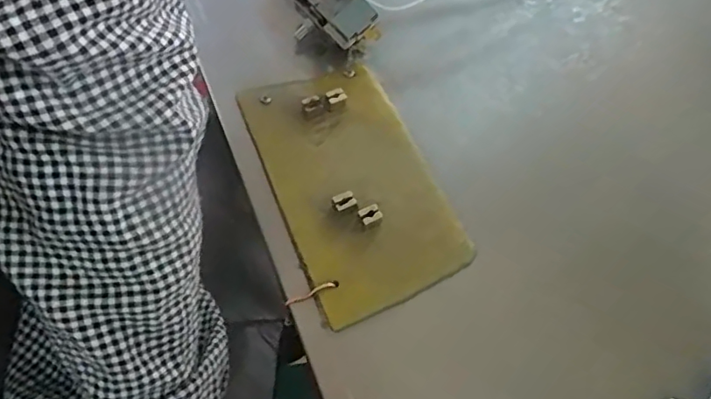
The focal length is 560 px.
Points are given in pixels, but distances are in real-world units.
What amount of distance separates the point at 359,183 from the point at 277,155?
0.187ft

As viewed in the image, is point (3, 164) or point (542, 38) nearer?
point (3, 164)

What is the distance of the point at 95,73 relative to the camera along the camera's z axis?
0.21 meters

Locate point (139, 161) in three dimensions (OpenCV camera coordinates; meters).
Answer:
(-0.086, -0.015, 0.223)

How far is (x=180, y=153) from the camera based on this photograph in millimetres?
232

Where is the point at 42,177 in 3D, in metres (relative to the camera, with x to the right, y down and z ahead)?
(-0.121, -0.009, 0.216)

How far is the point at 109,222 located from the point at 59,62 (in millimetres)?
65

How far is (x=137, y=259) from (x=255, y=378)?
0.32 meters

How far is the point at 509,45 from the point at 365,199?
18.5cm

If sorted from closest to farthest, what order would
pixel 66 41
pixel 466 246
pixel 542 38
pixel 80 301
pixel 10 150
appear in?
1. pixel 66 41
2. pixel 10 150
3. pixel 80 301
4. pixel 466 246
5. pixel 542 38

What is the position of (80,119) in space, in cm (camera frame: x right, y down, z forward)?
(-10.1, -3.0, 20.7)

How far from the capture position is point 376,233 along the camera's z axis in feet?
1.07

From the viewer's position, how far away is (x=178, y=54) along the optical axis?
0.762 feet

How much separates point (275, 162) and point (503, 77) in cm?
18.1

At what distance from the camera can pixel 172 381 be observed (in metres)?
0.27

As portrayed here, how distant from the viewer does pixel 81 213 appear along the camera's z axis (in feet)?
0.72

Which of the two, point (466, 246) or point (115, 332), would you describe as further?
point (466, 246)

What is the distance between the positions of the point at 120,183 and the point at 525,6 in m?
0.35

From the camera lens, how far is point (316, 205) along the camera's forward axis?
0.34 metres

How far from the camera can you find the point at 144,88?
223 mm

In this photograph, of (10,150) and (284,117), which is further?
(284,117)

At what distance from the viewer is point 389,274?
31.7cm

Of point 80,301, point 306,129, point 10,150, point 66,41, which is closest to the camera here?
point 66,41
